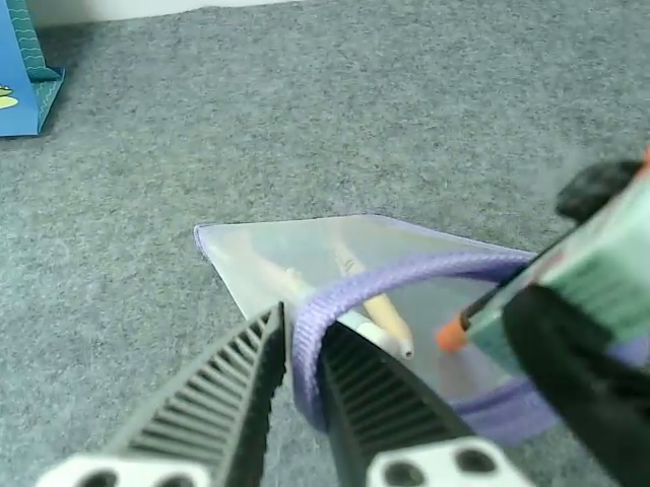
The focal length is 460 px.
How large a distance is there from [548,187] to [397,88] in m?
0.145

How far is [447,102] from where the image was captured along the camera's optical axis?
37.6 centimetres

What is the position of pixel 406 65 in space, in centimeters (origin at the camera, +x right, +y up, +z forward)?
(7.3, 15.5, 40.0)

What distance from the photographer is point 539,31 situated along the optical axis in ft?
1.340

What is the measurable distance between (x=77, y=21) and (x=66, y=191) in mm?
207

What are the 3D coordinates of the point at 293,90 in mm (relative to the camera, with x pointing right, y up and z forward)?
(-26, 131, 394)

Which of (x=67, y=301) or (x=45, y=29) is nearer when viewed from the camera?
(x=67, y=301)

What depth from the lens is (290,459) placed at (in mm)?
259

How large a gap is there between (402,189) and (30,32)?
12.71 inches

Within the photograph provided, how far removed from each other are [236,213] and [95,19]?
280 mm

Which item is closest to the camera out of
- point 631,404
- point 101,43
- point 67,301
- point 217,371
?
point 631,404

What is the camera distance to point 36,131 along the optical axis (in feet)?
1.232

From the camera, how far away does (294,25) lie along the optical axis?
43.4 cm

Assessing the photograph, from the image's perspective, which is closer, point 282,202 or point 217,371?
point 217,371

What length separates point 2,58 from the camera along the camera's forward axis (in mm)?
356

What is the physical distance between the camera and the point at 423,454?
76 mm

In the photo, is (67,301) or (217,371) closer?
(217,371)

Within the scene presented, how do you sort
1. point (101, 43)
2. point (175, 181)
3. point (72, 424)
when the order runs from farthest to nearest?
1. point (101, 43)
2. point (175, 181)
3. point (72, 424)

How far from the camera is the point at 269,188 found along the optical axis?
34.8 cm

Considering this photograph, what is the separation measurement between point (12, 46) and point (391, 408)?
408 mm

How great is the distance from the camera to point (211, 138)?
1.227 ft

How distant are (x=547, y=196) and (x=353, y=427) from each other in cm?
29.4

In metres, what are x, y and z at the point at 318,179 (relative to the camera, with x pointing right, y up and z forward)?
(-0.003, 0.049, 0.349)
